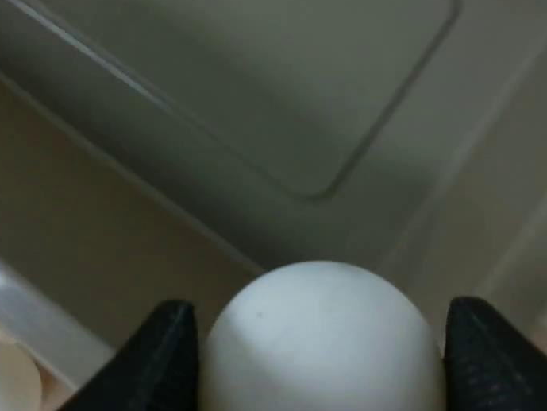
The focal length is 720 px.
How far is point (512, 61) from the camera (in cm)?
25.0
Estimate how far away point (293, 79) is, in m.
0.264
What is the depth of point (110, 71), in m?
0.277
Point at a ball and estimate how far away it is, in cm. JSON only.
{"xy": [321, 366], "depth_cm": 9.5}
